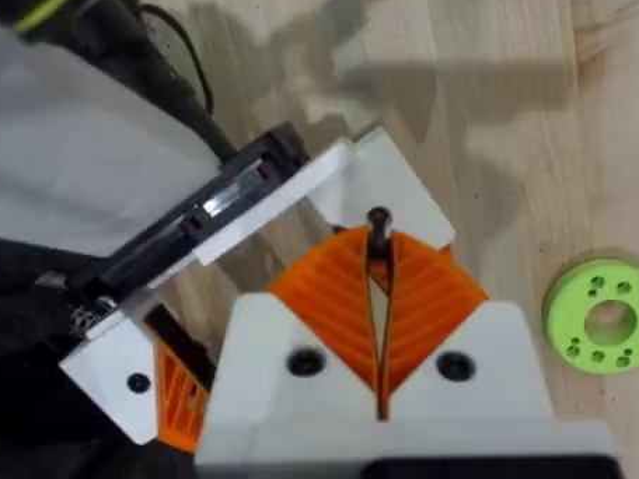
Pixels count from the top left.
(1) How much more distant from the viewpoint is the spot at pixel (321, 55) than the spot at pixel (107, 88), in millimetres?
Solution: The distance from the camera to the spot at pixel (321, 55) exceeds that to the spot at pixel (107, 88) by 206 mm.
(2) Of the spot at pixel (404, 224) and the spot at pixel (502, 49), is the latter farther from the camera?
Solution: yes
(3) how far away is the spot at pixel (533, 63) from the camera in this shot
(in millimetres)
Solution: In camera coordinates, the spot at pixel (533, 63) has a depth of 336 mm.
